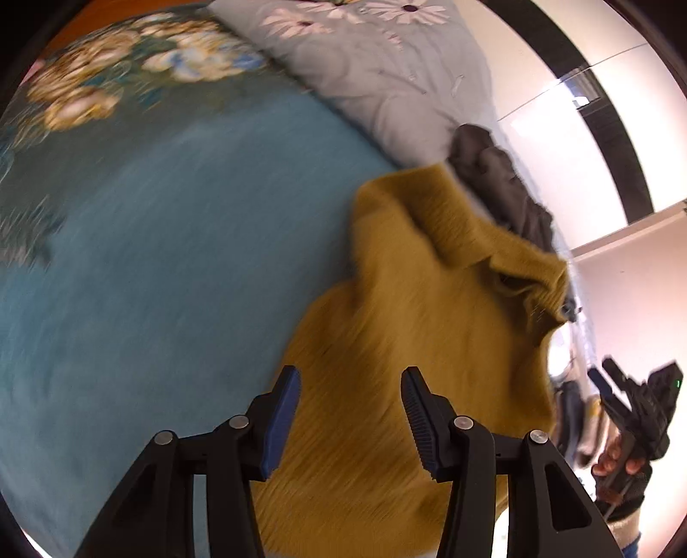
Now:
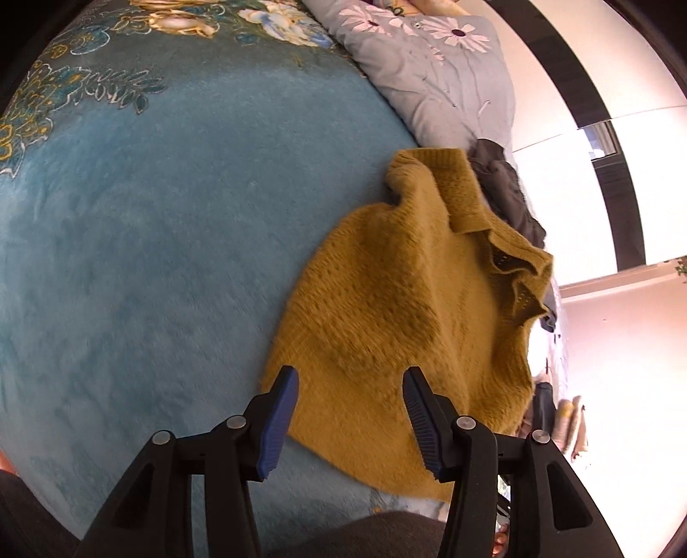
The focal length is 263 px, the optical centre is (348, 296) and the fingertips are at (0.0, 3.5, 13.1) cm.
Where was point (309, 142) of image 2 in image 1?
[240, 222]
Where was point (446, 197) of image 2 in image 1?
[431, 231]
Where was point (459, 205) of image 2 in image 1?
[447, 238]
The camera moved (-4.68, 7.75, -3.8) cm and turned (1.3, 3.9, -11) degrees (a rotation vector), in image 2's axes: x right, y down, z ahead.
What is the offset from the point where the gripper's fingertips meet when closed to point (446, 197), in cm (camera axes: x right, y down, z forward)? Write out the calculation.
Match in image 1: (431, 231)
Lens distortion: too large to triangulate
Estimated depth ≈ 29.3 cm
Right of the camera ≈ 12.1 cm
Down from the camera ≈ -12.3 cm
From the fingertips = (right, down, depth) − fingertips = (12.1, -12.3, 29.3) − (0.0, 3.5, 13.1) = (12.1, -15.8, 16.2) cm
Between the fingers? no
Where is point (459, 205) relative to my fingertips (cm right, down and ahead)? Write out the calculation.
Match in image 1: (447, 238)
Lens distortion: too large to triangulate
Estimated depth ≈ 29.2 cm
Right of the camera ≈ 13.7 cm
Down from the camera ≈ -11.3 cm
From the fingertips = (right, down, depth) − fingertips = (13.7, -11.3, 29.2) − (0.0, 3.5, 13.1) = (13.7, -14.8, 16.1) cm
Between the fingers? no
